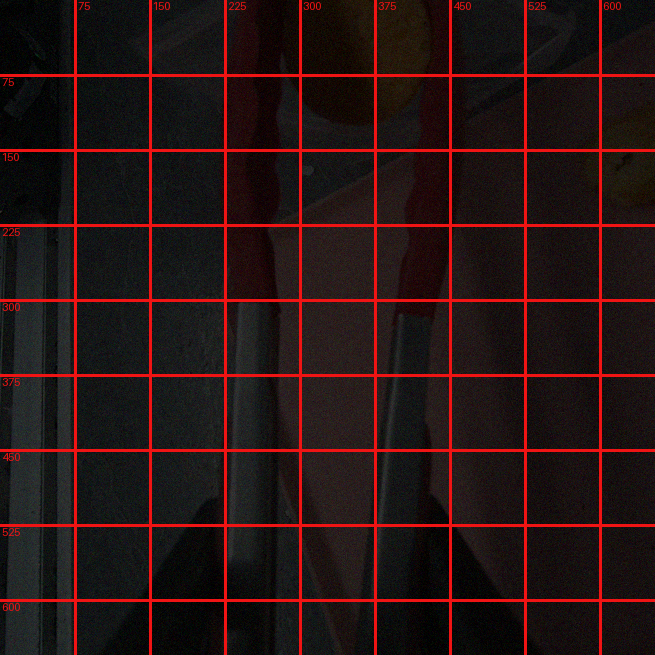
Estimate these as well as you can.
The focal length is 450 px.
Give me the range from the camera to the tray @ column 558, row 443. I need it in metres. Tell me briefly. 0.195 m from the camera.
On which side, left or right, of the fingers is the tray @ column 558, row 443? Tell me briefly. Confirmed: right.
